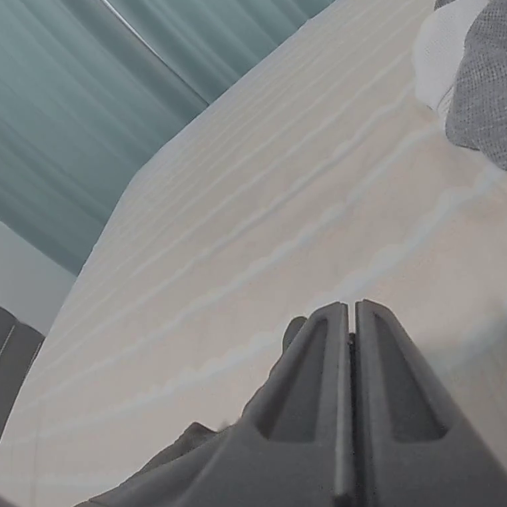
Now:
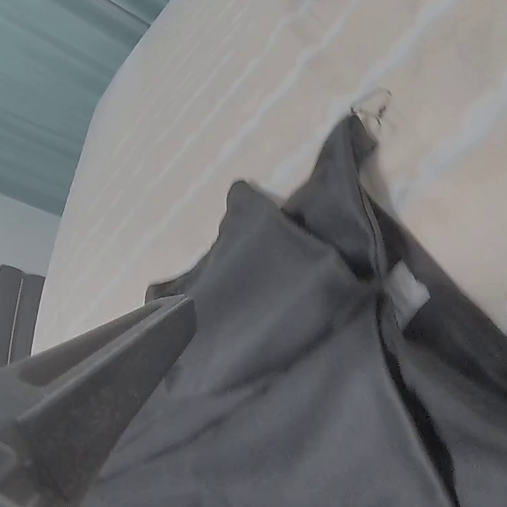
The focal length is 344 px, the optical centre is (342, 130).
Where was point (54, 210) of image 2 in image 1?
[68, 267]
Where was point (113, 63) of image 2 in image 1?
[158, 133]
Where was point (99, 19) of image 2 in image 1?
[153, 85]
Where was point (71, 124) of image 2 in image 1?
[101, 183]
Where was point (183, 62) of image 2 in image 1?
[249, 184]
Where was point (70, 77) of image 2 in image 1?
[111, 136]
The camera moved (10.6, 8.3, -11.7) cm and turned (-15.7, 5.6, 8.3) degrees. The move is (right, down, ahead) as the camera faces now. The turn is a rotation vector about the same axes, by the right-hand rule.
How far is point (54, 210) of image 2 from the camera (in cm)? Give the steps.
In image 1: (68, 267)
Lens distortion: too large to triangulate
Depth ≈ 197.9 cm
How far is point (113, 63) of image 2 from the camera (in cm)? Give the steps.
In image 1: (158, 133)
Lens distortion: too large to triangulate
Depth ≈ 149.5 cm
